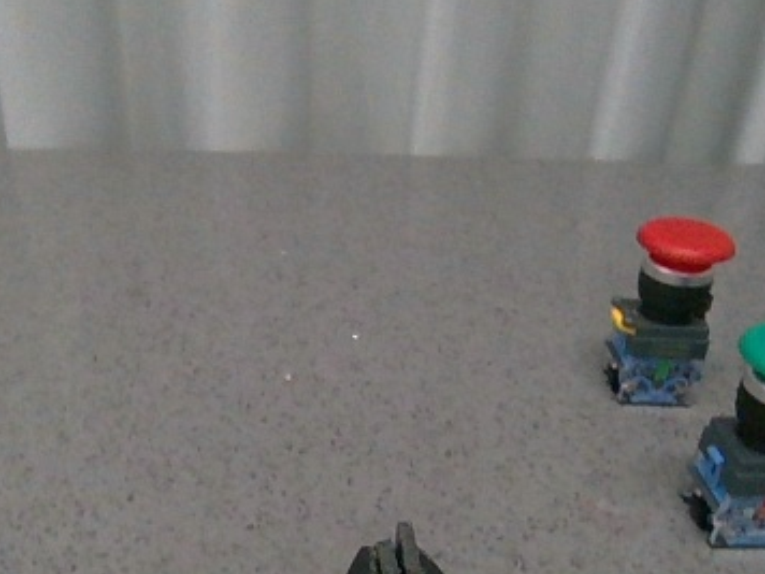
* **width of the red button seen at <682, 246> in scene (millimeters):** 36
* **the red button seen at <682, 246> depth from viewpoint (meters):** 0.338
